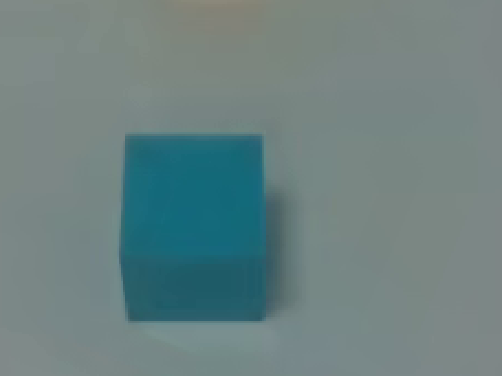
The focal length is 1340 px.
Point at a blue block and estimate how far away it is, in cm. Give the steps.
Pixel: (192, 256)
Edge pixels: (193, 137), (193, 319)
Span in the image = 319 - 137 = 182 px
Actual span: about 5.5 cm
Distance from the camera = focal length * actual span / span in the image = 1340 * 5.5 / 182 = 40.5 cm
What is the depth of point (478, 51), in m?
0.469
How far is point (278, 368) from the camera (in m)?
0.397
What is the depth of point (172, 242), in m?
0.373
